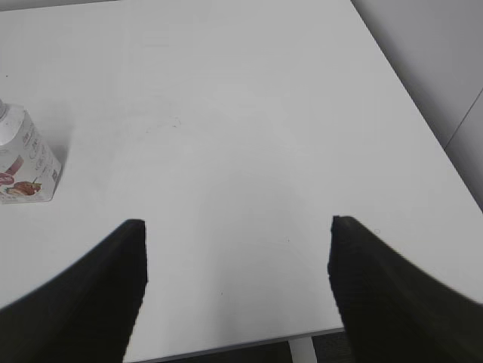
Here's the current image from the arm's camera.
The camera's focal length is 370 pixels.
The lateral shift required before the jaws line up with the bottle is 22.3cm to the left.
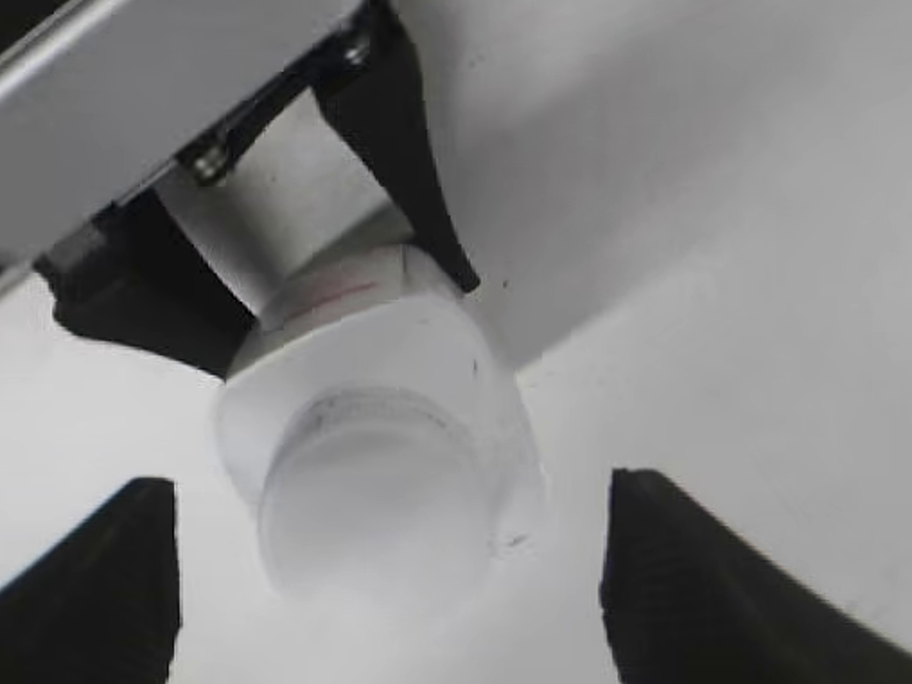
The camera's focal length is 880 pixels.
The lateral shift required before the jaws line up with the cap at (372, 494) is 0.3cm to the left.
